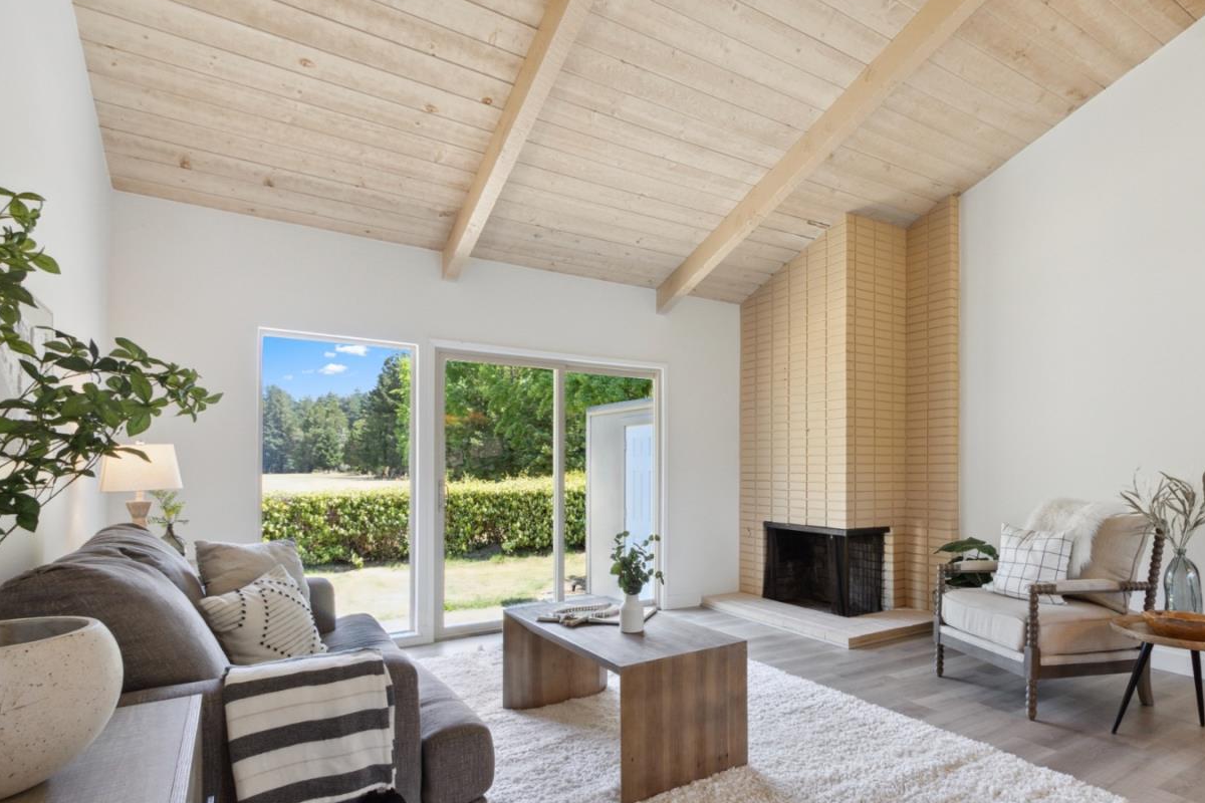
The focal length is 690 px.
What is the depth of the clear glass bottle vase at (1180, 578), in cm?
341.4
